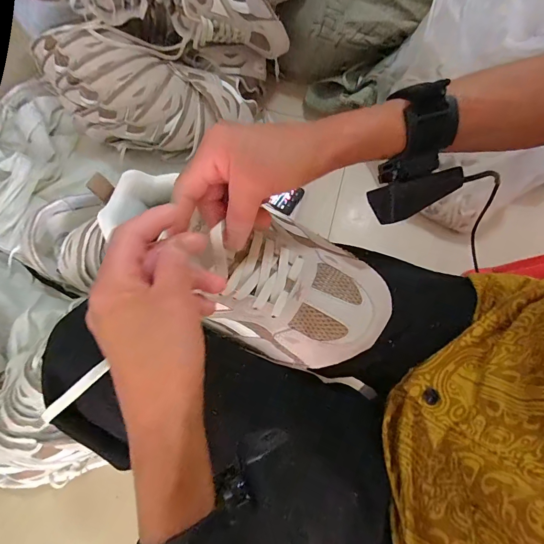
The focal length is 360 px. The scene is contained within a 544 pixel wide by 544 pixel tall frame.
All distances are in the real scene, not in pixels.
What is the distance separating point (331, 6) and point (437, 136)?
0.595 m

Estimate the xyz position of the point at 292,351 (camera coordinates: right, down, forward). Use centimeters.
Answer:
(1.8, 6.8, 30.5)

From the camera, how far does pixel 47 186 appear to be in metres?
0.717

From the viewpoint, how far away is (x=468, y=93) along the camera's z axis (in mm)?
239

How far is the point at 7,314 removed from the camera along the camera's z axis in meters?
0.665

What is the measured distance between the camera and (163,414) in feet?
0.553

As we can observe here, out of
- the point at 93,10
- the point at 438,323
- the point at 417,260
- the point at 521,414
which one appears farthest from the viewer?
the point at 417,260

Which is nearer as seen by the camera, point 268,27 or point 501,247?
point 268,27

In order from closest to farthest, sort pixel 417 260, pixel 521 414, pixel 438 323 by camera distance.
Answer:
pixel 521 414, pixel 438 323, pixel 417 260

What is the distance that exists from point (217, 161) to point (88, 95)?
0.558 metres

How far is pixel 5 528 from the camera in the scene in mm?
618

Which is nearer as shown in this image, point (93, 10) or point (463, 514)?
point (463, 514)

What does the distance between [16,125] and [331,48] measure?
665mm

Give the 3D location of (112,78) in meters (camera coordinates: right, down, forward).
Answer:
(-0.277, -0.337, 0.623)

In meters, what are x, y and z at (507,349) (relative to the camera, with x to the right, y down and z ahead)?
(0.188, 0.062, 0.285)

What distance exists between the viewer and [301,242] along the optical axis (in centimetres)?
31.3

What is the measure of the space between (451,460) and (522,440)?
0.045 meters

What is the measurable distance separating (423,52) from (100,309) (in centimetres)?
74.9

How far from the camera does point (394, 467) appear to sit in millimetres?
296

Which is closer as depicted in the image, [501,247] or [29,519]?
[29,519]

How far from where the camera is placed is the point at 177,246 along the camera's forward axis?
220mm

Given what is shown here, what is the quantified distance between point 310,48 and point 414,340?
2.075 feet

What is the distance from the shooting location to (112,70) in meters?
0.625
